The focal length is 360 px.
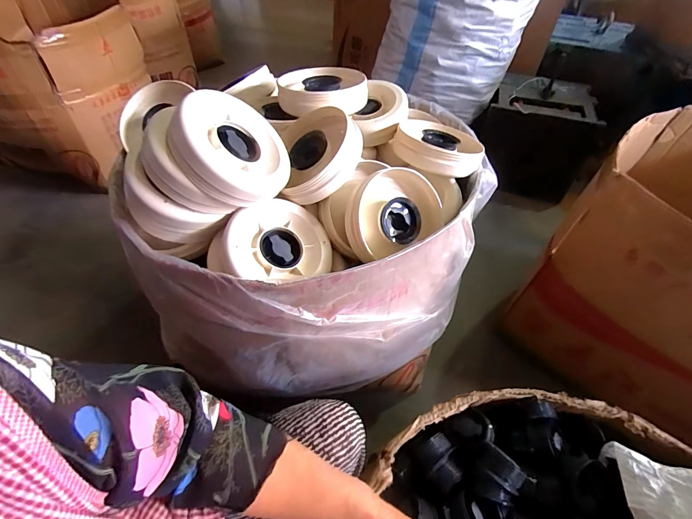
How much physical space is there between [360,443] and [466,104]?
1.277m

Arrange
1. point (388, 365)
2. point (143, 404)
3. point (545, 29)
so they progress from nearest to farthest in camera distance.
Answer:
point (143, 404) < point (388, 365) < point (545, 29)

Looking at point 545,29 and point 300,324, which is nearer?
point 300,324

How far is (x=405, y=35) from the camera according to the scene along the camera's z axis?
1.312m

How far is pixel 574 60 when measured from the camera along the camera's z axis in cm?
158.1

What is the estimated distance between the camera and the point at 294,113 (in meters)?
0.607

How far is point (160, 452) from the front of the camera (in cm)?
31.4

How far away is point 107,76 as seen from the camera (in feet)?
4.166

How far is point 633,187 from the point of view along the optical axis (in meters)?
0.620

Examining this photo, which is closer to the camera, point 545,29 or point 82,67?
point 82,67

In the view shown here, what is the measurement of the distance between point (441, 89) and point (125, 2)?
142.7cm

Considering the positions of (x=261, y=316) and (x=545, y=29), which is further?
(x=545, y=29)

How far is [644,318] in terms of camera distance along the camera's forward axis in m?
0.674

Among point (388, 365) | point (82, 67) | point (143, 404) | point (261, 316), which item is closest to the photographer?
point (143, 404)

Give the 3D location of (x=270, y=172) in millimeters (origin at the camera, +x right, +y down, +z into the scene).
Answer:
(-101, -117, 479)

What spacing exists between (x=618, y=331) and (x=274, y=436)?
73.0cm

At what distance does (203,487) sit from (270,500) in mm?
66

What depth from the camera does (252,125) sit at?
0.501 metres

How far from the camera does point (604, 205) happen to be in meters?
0.666

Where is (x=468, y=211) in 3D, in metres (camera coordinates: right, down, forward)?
(0.186, -0.072, 0.540)

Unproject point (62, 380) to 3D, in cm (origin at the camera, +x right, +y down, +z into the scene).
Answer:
(-20.4, 8.7, 25.6)

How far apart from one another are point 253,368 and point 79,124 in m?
1.222

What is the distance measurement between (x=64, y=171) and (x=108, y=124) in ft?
0.902
